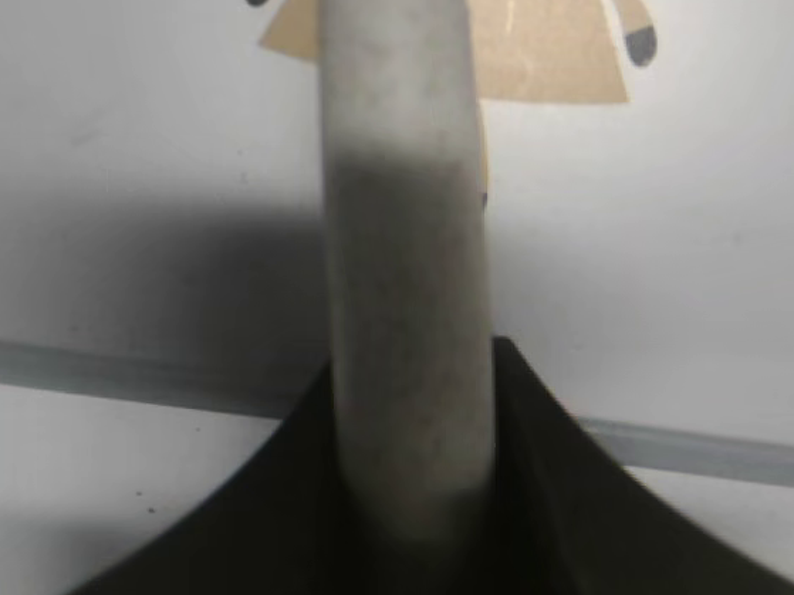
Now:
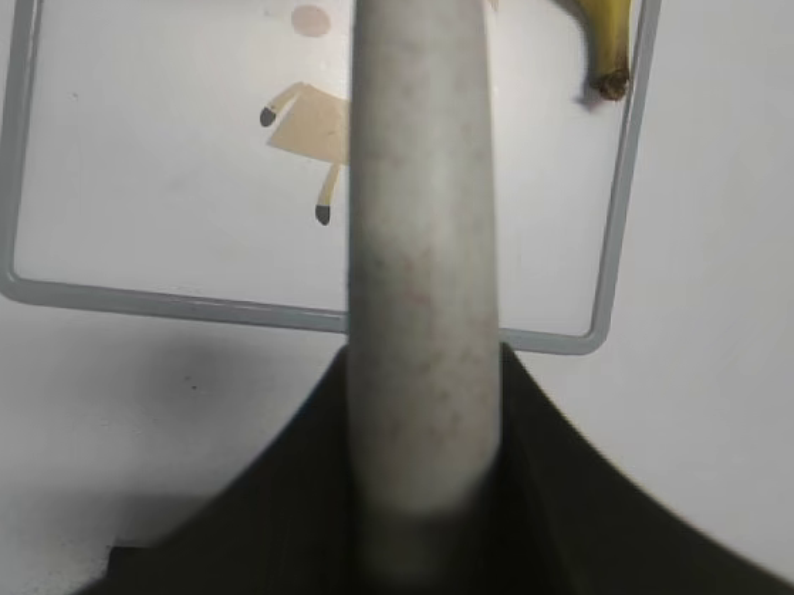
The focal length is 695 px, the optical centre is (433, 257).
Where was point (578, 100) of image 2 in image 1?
out of view
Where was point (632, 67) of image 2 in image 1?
out of view
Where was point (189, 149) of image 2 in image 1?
[106, 60]
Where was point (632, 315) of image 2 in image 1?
out of view
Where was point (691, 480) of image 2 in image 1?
out of view
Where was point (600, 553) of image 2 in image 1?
on the gripper
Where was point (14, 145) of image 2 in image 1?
out of view
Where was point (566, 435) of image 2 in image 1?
on the gripper
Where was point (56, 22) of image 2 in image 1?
out of view
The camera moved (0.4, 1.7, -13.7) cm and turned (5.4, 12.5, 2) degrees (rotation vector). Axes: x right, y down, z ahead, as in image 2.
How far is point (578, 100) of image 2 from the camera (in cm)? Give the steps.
Match in image 1: out of view, so can't triangulate
Depth by eye: about 26.7 cm
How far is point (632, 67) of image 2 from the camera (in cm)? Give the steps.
Match in image 1: out of view, so can't triangulate
Depth by eye: about 27.1 cm
